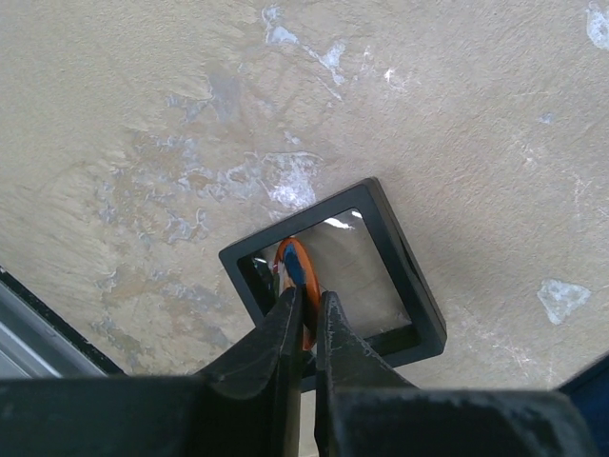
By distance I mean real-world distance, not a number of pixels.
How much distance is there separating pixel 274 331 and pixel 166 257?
0.121m

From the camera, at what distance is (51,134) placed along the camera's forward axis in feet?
0.699

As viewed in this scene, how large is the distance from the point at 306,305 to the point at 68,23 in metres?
0.171

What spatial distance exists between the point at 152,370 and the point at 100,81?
0.492 ft

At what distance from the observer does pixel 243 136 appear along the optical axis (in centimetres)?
17.5

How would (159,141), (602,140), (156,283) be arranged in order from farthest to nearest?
(156,283) → (159,141) → (602,140)

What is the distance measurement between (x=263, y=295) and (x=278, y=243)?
24 mm

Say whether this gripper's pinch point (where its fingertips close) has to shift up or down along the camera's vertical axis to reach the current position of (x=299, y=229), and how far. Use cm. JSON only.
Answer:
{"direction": "up", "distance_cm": 2.4}

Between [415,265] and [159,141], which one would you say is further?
[159,141]

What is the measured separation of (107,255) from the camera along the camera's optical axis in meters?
0.220

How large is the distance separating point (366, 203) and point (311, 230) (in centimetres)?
3.1

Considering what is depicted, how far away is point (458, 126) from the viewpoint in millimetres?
144

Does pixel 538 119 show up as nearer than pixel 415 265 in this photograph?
Yes

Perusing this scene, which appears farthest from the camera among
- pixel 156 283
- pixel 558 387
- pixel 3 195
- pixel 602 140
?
pixel 3 195

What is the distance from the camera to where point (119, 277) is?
221 millimetres

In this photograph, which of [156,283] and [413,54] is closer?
[413,54]

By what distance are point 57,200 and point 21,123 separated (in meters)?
0.042

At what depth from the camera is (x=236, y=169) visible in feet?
0.592

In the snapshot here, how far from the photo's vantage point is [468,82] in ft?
0.457

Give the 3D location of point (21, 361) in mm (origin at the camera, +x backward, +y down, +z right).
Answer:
(-266, 83, -175)

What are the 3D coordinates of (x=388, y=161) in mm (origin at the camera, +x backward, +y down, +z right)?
(-156, -26, 32)

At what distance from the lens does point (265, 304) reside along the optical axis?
177 mm

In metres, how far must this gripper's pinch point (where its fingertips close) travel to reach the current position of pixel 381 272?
0.033

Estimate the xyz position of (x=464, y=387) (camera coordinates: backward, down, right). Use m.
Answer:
(-0.167, 0.067, 0.067)

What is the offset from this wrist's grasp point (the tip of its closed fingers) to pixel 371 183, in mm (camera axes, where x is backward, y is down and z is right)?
(-6, -42, 22)

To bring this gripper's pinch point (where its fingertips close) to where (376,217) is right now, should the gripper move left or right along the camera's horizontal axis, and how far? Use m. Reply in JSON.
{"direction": "right", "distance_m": 0.023}

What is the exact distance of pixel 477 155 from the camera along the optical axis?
0.144 meters
